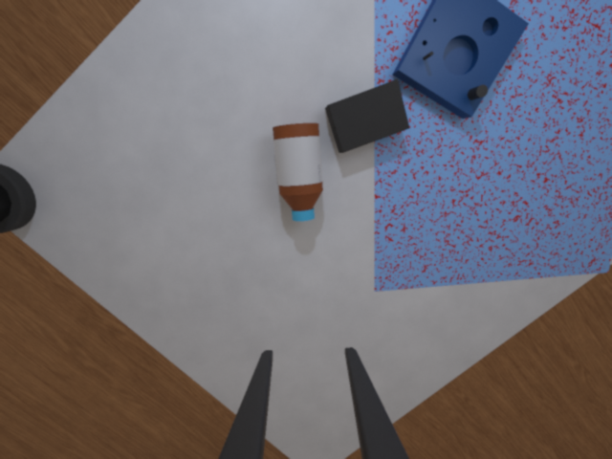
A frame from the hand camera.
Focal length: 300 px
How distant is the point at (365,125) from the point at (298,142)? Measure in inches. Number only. 4
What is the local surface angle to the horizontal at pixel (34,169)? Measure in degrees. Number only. 0
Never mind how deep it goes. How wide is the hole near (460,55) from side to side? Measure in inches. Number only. 2
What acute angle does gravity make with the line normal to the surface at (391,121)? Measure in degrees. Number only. 0
